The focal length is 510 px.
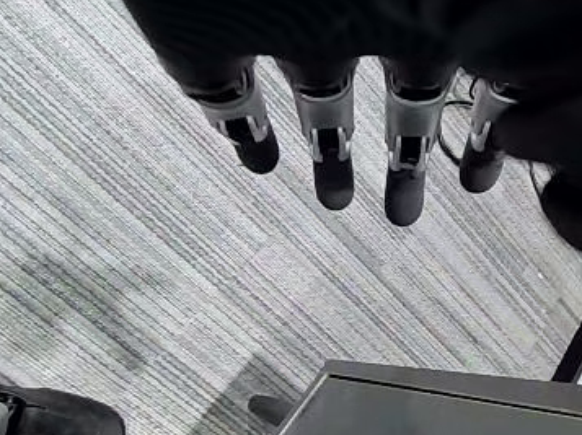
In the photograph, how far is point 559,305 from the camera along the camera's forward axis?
857 millimetres

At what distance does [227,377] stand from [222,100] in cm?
55.9

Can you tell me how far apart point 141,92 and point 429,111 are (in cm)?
56.5

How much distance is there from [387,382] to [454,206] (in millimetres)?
500

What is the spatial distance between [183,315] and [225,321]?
0.165 ft

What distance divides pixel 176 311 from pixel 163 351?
4.8 centimetres

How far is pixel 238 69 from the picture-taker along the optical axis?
0.392 feet

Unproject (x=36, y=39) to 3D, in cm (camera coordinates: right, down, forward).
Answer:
(-26.2, -18.5, 62.4)

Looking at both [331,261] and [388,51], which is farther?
[331,261]

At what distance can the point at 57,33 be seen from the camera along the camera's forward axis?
631 millimetres

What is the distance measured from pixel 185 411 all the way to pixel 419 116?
57.8cm

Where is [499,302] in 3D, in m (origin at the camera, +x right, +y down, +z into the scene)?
(0.350, 0.142, 0.805)

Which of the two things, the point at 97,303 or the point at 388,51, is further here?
the point at 97,303

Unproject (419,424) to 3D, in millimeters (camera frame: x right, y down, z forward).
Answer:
(74, 122, 282)

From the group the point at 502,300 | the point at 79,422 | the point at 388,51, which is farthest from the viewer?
the point at 502,300

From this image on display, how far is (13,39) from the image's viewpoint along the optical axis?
2.028ft

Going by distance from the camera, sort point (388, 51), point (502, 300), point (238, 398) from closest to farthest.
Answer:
point (388, 51) < point (238, 398) < point (502, 300)

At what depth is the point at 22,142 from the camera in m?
0.609

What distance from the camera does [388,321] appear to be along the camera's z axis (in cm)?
72.8

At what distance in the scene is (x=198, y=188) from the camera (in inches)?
25.87

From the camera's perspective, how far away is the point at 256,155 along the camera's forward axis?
186 mm

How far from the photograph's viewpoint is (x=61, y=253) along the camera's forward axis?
60.6 cm

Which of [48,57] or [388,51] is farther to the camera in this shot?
[48,57]
